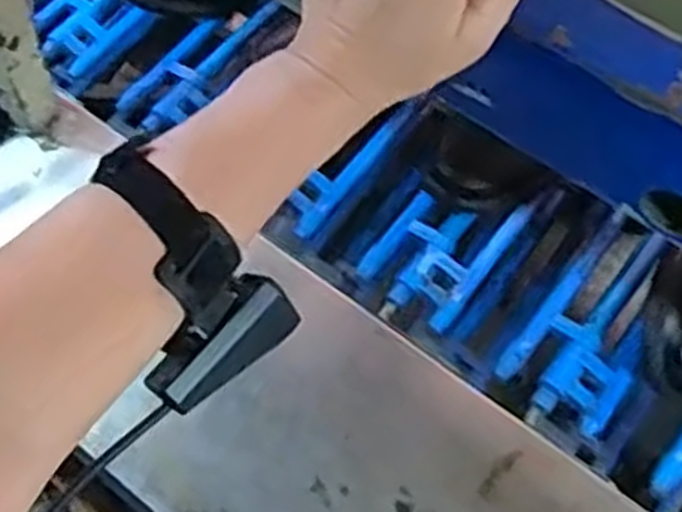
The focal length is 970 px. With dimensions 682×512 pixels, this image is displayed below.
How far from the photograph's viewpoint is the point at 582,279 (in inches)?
33.32

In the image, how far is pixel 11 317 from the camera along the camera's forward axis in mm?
340

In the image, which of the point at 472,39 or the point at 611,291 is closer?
the point at 472,39

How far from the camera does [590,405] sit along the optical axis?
81.4 centimetres

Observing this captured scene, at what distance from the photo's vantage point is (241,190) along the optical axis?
40.3 centimetres

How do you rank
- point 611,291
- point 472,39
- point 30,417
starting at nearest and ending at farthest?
point 30,417 → point 472,39 → point 611,291

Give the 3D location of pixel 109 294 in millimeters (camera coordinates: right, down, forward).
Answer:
(-89, 15, 364)

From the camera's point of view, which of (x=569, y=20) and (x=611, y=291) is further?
(x=611, y=291)

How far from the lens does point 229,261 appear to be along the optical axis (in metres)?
0.391

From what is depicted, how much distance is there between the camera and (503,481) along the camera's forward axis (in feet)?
2.445

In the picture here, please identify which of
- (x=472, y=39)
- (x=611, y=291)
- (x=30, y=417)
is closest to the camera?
(x=30, y=417)

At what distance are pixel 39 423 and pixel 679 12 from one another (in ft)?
1.084

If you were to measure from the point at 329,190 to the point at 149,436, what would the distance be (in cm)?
27.7

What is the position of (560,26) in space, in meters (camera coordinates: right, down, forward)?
(0.089, -0.095, 0.412)

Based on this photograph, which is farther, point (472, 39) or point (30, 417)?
point (472, 39)

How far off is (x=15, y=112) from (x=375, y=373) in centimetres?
37.4

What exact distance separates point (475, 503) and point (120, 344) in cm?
43.3

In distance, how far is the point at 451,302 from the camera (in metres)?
0.845

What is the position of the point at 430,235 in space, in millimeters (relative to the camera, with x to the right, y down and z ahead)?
(75, -19, 870)

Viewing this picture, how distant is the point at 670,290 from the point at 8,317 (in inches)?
24.06

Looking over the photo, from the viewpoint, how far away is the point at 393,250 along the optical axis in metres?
0.861

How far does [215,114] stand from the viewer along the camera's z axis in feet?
1.356

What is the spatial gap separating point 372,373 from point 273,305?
1.261ft
